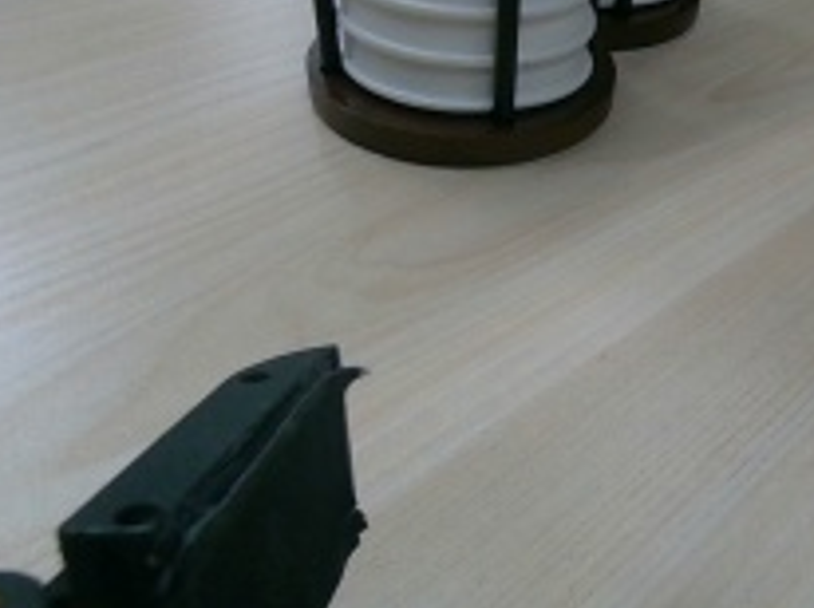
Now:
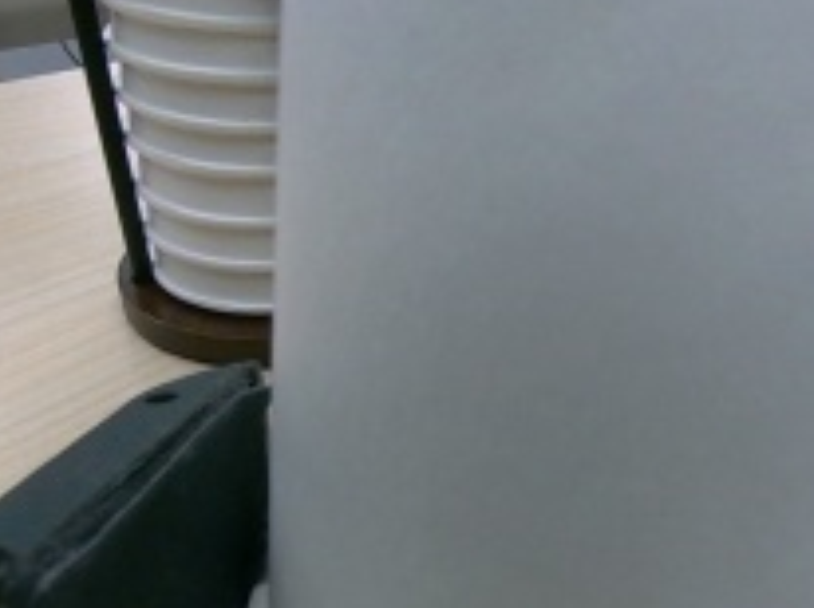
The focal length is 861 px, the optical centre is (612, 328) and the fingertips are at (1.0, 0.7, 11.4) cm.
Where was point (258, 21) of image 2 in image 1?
out of view
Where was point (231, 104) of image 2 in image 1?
out of view
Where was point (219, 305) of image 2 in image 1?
[415, 101]
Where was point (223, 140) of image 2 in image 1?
out of view
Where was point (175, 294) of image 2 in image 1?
[366, 86]
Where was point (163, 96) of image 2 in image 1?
out of view
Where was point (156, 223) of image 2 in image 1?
[349, 8]
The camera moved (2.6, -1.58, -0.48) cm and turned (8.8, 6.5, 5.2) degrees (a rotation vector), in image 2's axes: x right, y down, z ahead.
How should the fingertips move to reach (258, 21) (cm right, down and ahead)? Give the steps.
Same point in image 1: out of view, so can't triangulate
Depth ~ 22.6 cm
Right of the camera = (x - centre x) * depth / focal length = (258 - 612) * 22.6 / 861 = -9.3 cm
Down from the camera = (y - centre y) * depth / focal length = (21 - 328) * 22.6 / 861 = -8.1 cm
Offset = (right, down, depth) - fingertips = (-9.3, -8.1, 22.6) - (1.0, 0.7, 11.4) = (-10.3, -8.8, 11.2) cm
Would closing now pinch that exact spot? no
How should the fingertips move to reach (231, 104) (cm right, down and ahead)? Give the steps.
Same point in image 1: out of view, so can't triangulate
Depth ~ 23.8 cm
Right of the camera = (x - centre x) * depth / focal length = (231 - 612) * 23.8 / 861 = -10.5 cm
Down from the camera = (y - centre y) * depth / focal length = (104 - 328) * 23.8 / 861 = -6.2 cm
Offset = (right, down, depth) - fingertips = (-10.5, -6.2, 23.8) - (1.0, 0.7, 11.4) = (-11.5, -6.9, 12.4) cm
Would closing now pinch that exact spot? no
